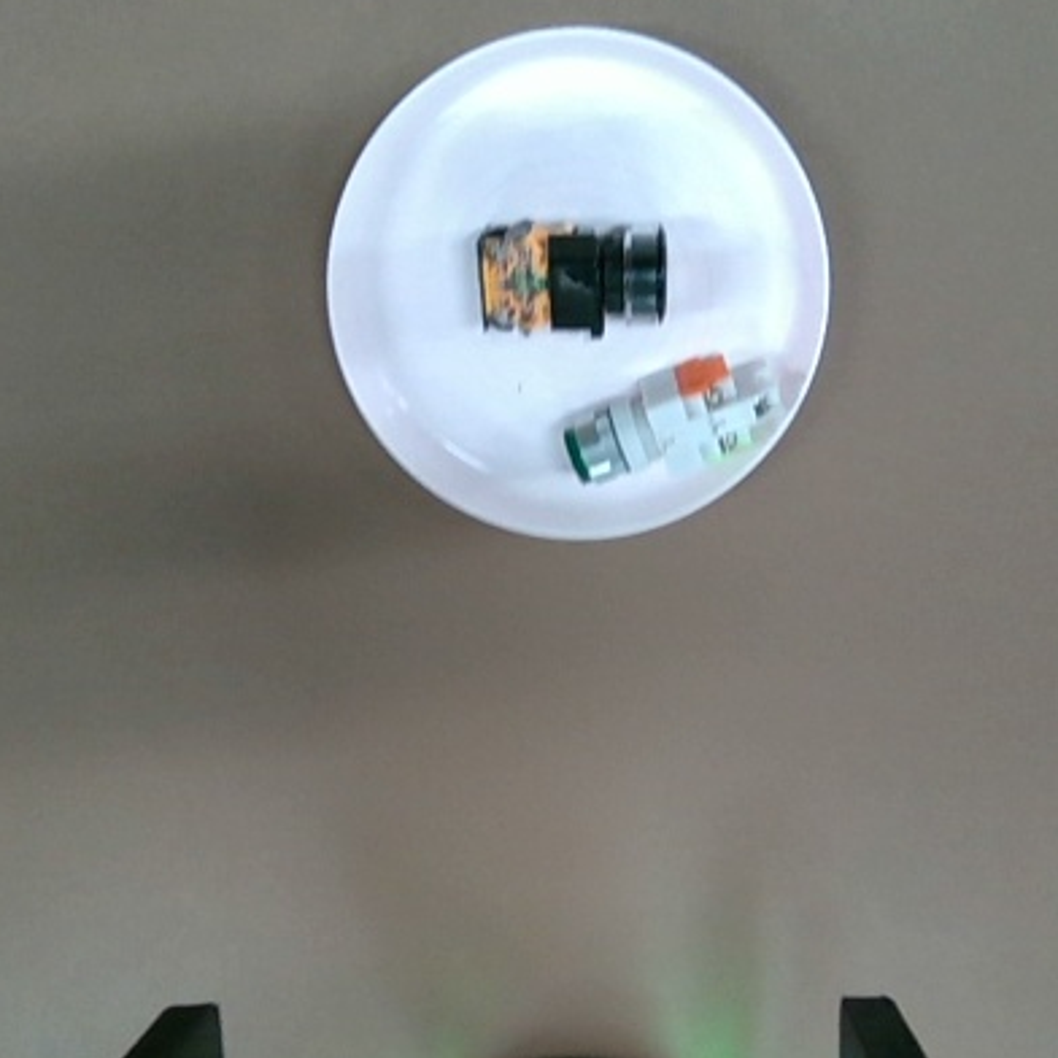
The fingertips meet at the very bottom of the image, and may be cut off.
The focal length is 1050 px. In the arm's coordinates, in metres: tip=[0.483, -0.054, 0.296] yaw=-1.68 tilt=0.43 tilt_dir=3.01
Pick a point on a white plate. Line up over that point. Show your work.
White plate: at (568, 122)
Going straight down, the gripper lands at: (570, 401)
Error right in the image ≈ 0.001 m
Error up in the image ≈ 0.102 m
Image right, in the arm's axes = (cos(yaw), sin(yaw)) = (cos(-1.68), sin(-1.68)) = (-0.109, -0.994)
Image up, in the arm's axes = (-sin(yaw), cos(yaw)) = (0.994, -0.109)
Move = error right × image right + error up × image up = 0.001 × (-0.109, -0.994) + 0.102 × (0.994, -0.109) = (0.101, -0.012) m
New position = tip + move = (0.483, -0.054) + (0.101, -0.012) = (0.584, -0.066) m
Length of the move = √(0.101² + (-0.012)²) = 0.102 m
Lined up before moving (within 0.02 m)? 0.102 ≥ 0.02, so no
